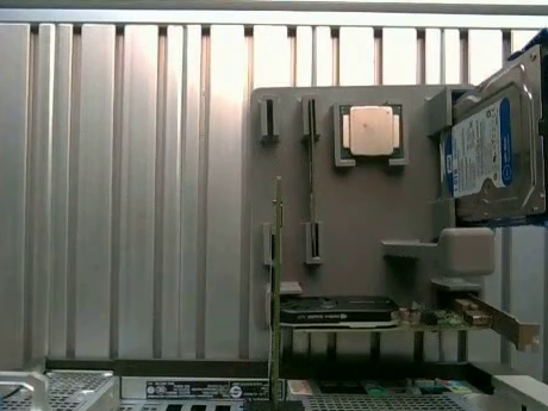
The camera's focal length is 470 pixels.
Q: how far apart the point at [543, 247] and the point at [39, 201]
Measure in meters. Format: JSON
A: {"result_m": 0.465}
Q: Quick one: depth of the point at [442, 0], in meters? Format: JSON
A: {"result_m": 0.454}
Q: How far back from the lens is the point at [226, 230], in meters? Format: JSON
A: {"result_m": 0.424}
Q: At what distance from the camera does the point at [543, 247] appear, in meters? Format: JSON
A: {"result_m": 0.440}
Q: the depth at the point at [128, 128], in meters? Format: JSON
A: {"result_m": 0.430}
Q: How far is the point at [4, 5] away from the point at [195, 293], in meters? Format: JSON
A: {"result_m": 0.322}
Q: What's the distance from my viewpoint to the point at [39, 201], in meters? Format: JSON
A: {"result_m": 0.420}
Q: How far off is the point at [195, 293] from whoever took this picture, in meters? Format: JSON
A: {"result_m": 0.417}
